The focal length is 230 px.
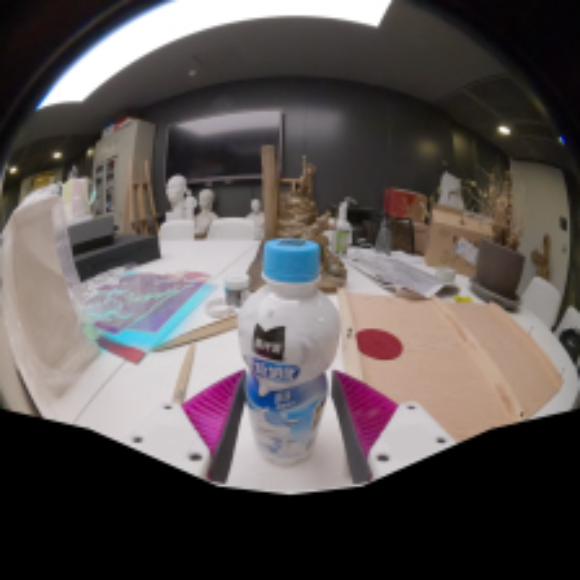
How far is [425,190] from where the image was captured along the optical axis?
7.328ft

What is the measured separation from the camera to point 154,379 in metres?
0.257

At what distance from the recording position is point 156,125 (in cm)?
207.9

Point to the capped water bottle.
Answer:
(288, 350)

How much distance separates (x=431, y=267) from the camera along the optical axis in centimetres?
90.6

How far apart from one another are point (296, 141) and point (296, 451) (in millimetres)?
2731

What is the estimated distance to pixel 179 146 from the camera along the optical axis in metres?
2.143

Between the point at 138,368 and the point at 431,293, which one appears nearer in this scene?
the point at 138,368

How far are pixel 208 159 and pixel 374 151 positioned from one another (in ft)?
6.368

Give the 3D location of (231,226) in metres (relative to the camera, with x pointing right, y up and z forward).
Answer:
(-0.426, 0.444, 1.536)

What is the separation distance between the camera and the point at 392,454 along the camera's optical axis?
0.060 meters

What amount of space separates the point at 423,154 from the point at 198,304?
2987 millimetres

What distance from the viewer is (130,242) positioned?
69.9 cm

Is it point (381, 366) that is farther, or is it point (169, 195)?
point (169, 195)

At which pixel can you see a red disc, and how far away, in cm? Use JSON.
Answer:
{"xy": [379, 343], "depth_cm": 36.9}

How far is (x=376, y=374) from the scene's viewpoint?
29.7 cm

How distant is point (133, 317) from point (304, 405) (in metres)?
0.374

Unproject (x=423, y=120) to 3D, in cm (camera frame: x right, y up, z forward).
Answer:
(171.5, 218.9, 187.7)

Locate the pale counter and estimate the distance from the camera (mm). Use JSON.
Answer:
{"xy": [462, 363], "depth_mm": 297}

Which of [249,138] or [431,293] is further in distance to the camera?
[249,138]
